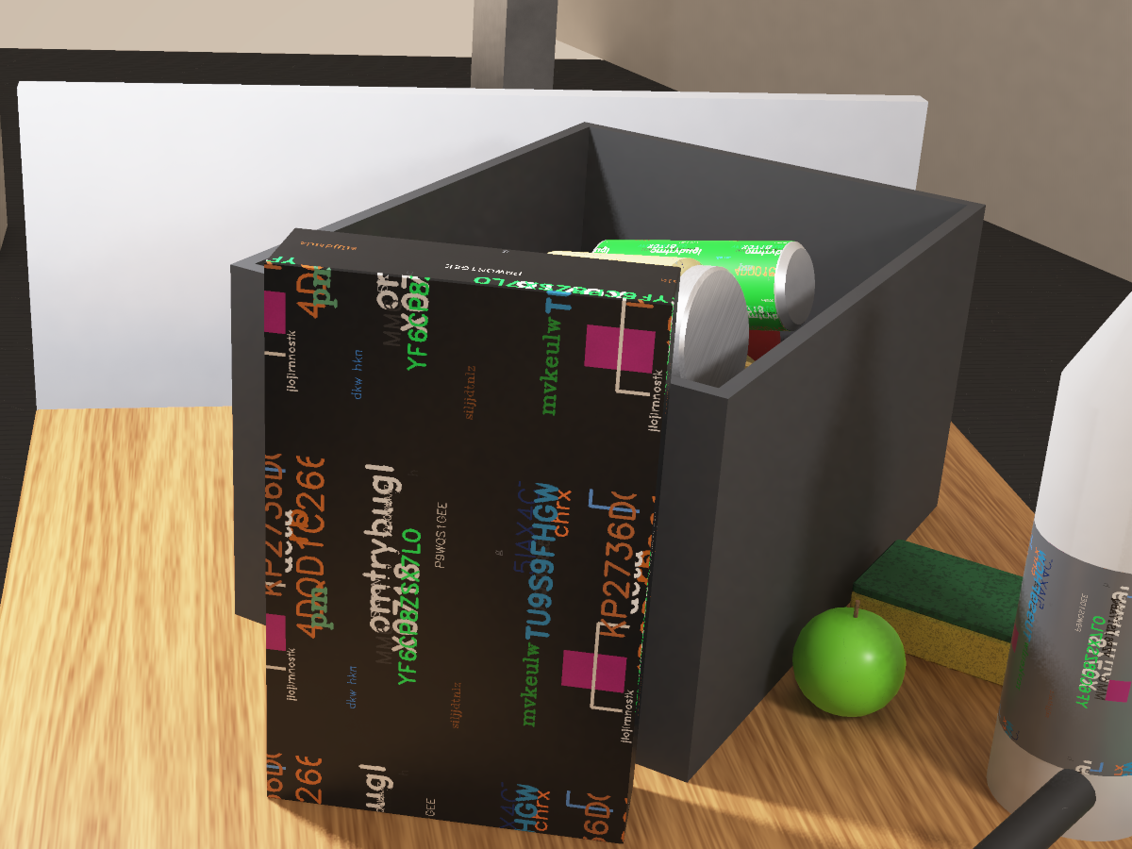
how far is it the box at (460,526) to the sponge at (943,607)
35.9 centimetres
Could you work out the distance between the spot at (985,438) and the spot at (391,696)?
236.4 centimetres
Tell me the distance from the viewpoint to the sponge at (943,607).
107.8 centimetres
Tell me the distance from the viewpoint to the box at (460,526).
85.1 centimetres
